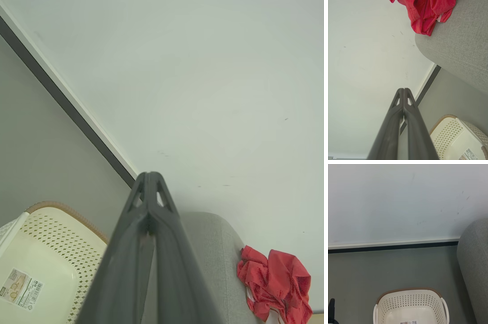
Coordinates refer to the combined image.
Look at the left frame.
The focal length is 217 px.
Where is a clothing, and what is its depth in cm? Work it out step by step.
Position in the image: (277, 281)
Edges: (244, 284), (310, 284)
Size in pixels = 310 - 244 = 66 px
Actual size: about 16.5 cm
Depth = focal length * actual size / size in pixels = 217 * 16.5 / 66 = 54.2 cm
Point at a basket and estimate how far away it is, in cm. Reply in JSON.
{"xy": [38, 251], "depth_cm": 49.6}
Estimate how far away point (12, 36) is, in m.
0.56
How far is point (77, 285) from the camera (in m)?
0.54
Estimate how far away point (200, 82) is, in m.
0.58
